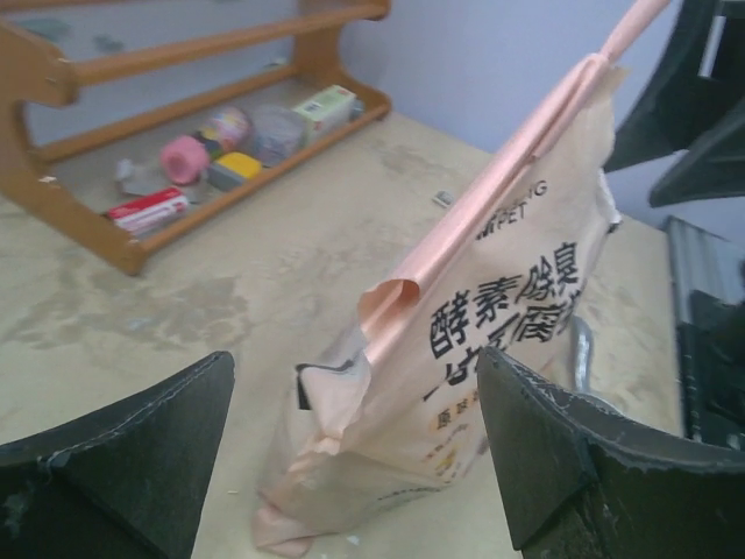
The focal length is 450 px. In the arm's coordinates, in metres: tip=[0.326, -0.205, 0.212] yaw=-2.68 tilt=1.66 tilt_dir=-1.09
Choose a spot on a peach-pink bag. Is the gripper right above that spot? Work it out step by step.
Peach-pink bag: at (381, 427)
Spot straight below the gripper: (312, 496)
Offset right in the image ≈ 0.019 m
Offset up in the image ≈ 0.000 m
Image right, in the arm's axes = (cos(yaw), sin(yaw)) = (cos(-2.68), sin(-2.68)) = (-0.895, -0.445)
Image up, in the arm's axes = (-sin(yaw), cos(yaw)) = (0.445, -0.895)
Move = offset right × image right + offset up × image up = 0.019 × (-0.895, -0.445) + 0.000 × (0.445, -0.895) = (-0.017, -0.008) m
Target = tip + move = (0.326, -0.205) + (-0.017, -0.008) = (0.309, -0.213) m
Length of the move = √((-0.017)² + (-0.008)²) = 0.019 m
Lined up (within 0.02 m)? 0.019 < 0.02, so yes
